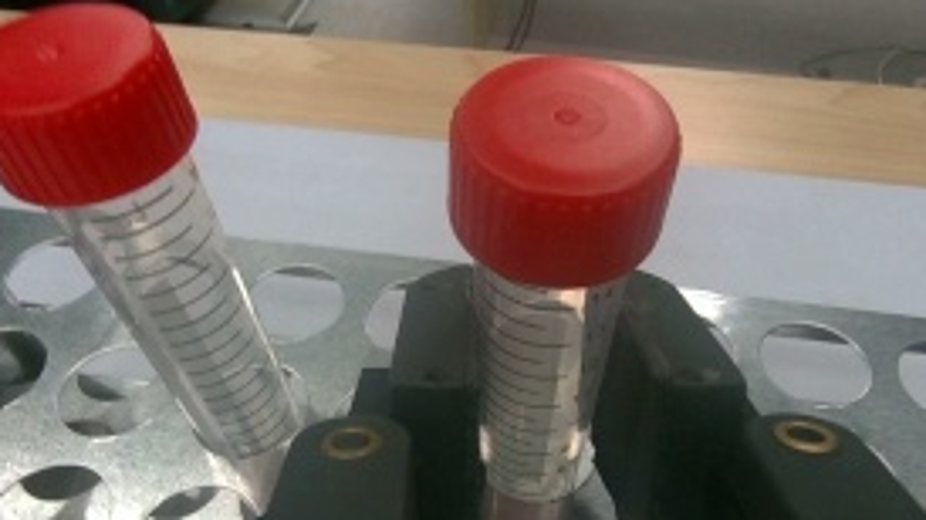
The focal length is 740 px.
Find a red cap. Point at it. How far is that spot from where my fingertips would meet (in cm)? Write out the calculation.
Where the fingertips would meet: at (540, 380), depth ≈ 11.2 cm
Red cap: at (72, 109), depth ≈ 6.8 cm
Forward = object depth - fingertip depth = 6.8 - 11.2 = -4.4 cm
Right of the fingertips ≈ -4.7 cm
Down from the fingertips ≈ -2.8 cm
Straight-line distance = √(forward² + right² + down²) = √((-4.4)² + (-4.7)² + (-2.8)²) = 7.0 cm
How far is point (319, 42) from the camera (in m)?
0.37
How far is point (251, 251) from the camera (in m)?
0.14
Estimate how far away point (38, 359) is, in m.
0.13
